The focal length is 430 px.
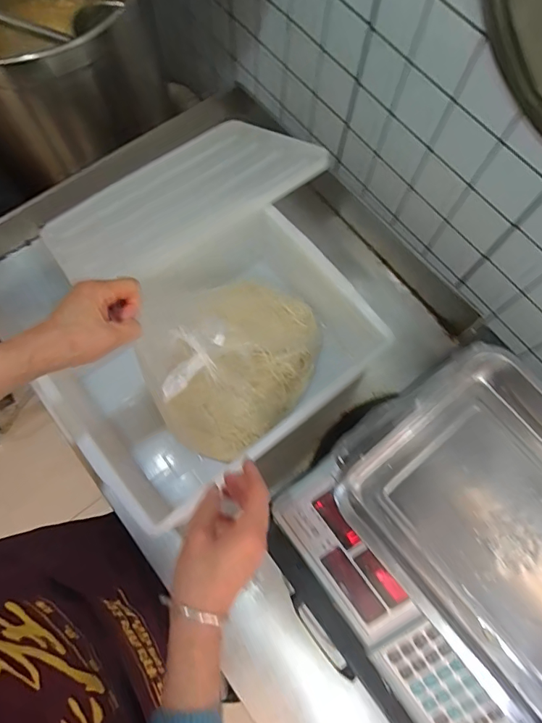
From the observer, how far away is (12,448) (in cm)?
133.0

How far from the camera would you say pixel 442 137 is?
2.398ft

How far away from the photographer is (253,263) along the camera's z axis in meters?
0.63

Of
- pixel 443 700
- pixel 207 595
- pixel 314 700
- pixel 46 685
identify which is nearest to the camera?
pixel 46 685

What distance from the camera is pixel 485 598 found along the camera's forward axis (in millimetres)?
439

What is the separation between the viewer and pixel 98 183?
29.46 inches

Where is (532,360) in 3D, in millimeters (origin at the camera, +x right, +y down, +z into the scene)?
(529, -2, 878)

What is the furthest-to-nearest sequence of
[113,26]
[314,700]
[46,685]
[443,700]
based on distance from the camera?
[113,26]
[314,700]
[443,700]
[46,685]

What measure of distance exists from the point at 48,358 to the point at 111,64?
0.65m

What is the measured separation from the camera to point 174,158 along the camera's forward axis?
811 mm

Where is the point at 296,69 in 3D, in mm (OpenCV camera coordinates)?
(55, -623, 926)

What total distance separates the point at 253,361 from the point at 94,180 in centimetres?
42.7

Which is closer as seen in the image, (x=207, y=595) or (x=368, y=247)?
(x=207, y=595)

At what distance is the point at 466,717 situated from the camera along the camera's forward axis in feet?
1.45

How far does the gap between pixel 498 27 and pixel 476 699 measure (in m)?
0.76

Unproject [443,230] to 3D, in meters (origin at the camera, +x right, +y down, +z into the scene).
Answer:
(0.342, -0.262, 0.863)

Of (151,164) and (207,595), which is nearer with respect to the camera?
(207,595)

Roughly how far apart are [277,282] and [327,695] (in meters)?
0.58

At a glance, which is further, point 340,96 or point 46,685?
point 340,96

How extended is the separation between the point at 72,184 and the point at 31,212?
8.2 centimetres

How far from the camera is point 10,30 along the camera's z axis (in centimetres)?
80.1

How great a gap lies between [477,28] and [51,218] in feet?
2.31

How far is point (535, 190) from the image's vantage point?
0.66 m
